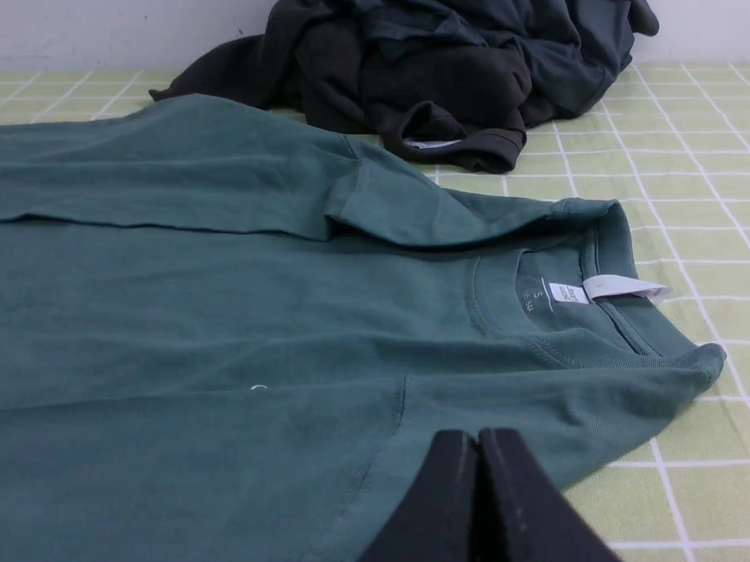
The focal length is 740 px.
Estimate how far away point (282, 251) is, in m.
0.452
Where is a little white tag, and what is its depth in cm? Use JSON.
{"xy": [607, 284], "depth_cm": 42.7}
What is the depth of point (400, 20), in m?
0.586
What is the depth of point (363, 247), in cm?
45.3
